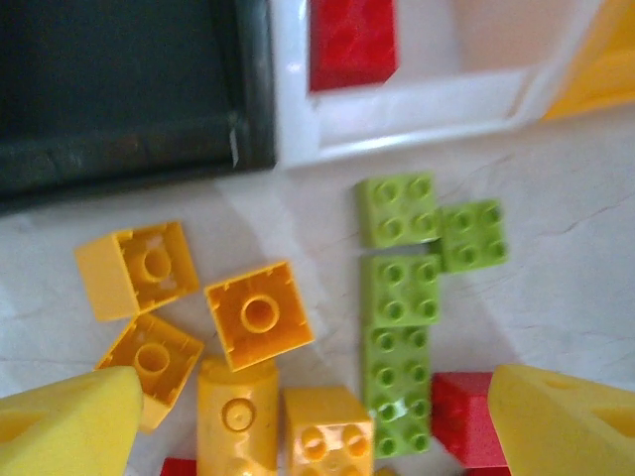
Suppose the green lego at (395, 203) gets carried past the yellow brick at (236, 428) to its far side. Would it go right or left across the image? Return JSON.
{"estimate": "left"}
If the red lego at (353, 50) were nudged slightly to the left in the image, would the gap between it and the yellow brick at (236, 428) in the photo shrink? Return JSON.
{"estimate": "yes"}
